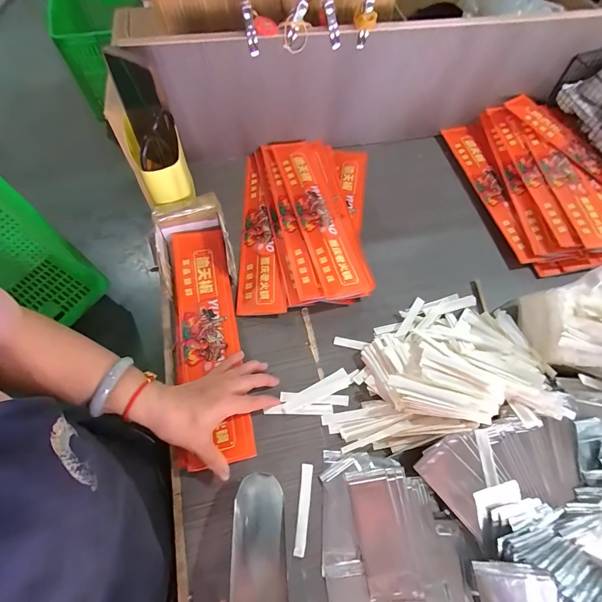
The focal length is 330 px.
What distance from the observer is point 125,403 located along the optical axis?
345 mm

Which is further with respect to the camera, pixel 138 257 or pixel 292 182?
pixel 138 257

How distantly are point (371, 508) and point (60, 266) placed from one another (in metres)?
1.347

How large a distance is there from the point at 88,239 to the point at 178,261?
44.42 inches

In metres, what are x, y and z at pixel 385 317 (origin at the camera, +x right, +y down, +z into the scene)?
(0.130, 0.026, 0.509)

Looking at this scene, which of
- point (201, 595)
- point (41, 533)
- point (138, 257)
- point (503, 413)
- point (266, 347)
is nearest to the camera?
point (41, 533)

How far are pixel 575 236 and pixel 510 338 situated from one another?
0.231 m

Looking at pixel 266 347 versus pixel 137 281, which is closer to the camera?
pixel 266 347

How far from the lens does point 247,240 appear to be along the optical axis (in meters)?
0.553

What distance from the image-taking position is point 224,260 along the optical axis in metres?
0.506

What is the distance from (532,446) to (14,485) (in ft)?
1.549

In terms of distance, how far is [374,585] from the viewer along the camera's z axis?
1.169 feet

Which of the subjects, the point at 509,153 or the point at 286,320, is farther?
the point at 509,153

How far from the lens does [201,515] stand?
0.383 metres

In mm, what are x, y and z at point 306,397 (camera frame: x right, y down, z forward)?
(8, 129, 444)

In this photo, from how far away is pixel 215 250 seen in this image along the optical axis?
0.514 m

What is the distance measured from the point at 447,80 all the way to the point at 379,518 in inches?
27.15

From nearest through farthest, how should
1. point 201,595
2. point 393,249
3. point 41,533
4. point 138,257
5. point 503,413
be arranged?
point 41,533 < point 201,595 < point 503,413 < point 393,249 < point 138,257

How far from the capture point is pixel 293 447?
0.419 meters

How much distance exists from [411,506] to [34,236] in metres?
1.393

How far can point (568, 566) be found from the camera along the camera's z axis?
314mm

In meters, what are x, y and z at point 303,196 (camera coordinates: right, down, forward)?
(0.005, -0.177, 0.562)

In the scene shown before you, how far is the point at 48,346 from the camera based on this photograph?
321mm
